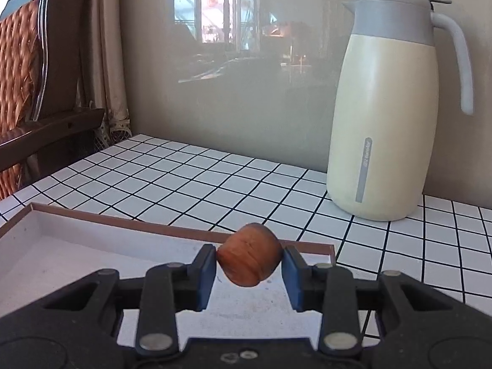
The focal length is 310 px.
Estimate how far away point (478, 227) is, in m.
0.340
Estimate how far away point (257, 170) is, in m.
0.496
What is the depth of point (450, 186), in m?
0.428
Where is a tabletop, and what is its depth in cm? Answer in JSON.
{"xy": [446, 250], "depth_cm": 30.7}
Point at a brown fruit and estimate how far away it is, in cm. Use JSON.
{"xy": [249, 259], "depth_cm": 13.1}
